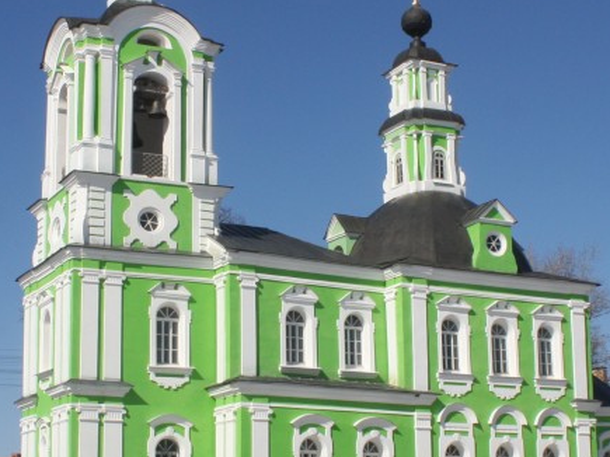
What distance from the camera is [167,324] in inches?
1316

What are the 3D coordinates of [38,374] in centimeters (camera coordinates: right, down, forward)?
(-664, 365, 3464)

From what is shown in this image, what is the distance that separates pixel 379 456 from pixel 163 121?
10036 millimetres

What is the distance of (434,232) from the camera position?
3781 cm

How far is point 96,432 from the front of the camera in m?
31.5

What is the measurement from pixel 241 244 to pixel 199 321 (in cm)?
232

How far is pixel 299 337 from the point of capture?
34898 millimetres

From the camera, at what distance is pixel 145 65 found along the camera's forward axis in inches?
1381

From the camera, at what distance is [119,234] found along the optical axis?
33435mm

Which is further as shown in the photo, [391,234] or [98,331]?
[391,234]

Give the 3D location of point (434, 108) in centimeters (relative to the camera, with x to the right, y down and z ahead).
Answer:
(381, -354, 4153)

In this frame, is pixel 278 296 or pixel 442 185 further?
pixel 442 185

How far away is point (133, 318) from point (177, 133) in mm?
5048

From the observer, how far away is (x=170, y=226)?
1343 inches

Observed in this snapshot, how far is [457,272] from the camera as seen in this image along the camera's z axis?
121 feet

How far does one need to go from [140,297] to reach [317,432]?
542 centimetres

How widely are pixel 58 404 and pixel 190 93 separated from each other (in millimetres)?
8615

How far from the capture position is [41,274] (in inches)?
1358

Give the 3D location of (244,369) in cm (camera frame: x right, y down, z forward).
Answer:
(-144, 337, 3330)

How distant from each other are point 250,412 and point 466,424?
258 inches
